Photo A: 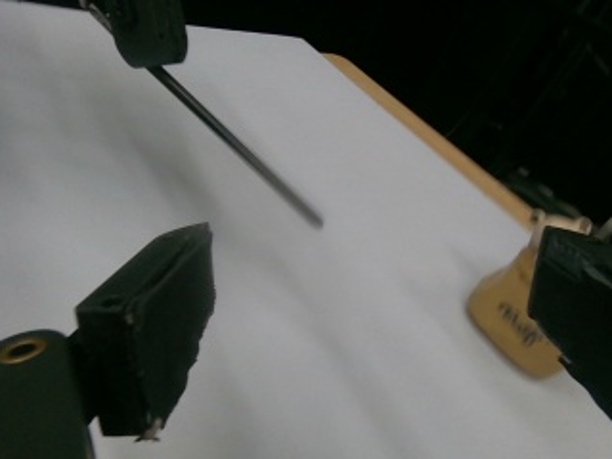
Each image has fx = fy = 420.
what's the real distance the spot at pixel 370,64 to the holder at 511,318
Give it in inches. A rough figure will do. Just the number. 59
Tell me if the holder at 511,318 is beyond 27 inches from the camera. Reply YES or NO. NO
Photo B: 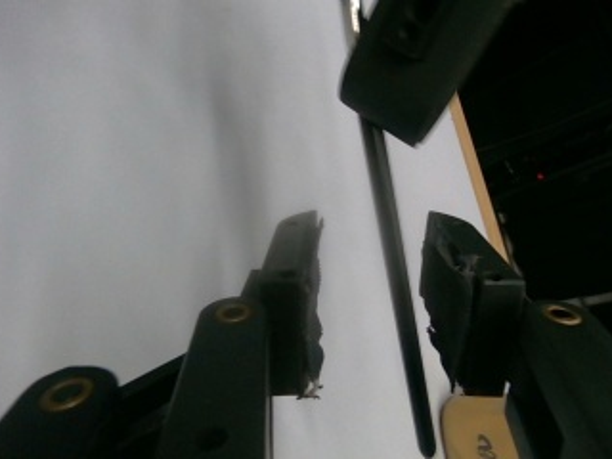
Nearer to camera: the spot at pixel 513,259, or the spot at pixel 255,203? spot at pixel 255,203
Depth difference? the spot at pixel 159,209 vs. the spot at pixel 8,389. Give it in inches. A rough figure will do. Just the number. 2
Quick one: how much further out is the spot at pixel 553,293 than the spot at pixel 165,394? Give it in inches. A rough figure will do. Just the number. 76
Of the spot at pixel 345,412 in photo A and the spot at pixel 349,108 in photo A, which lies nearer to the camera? spot at pixel 345,412 in photo A
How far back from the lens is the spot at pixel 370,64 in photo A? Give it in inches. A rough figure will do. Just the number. 63
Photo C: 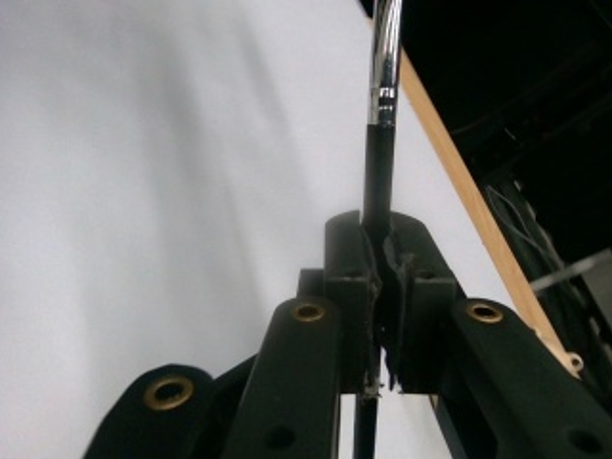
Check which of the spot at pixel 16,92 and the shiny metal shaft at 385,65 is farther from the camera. spot at pixel 16,92
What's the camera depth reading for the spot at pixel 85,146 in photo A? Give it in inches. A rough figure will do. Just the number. 13
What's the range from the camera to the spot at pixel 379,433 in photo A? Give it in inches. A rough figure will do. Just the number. 9
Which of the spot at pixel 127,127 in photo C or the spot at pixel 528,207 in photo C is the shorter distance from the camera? spot at pixel 127,127 in photo C
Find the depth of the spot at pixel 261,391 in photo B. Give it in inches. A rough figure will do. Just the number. 2
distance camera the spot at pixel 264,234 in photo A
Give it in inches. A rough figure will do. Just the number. 12
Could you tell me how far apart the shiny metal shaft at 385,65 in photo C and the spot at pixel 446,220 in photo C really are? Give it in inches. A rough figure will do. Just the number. 15
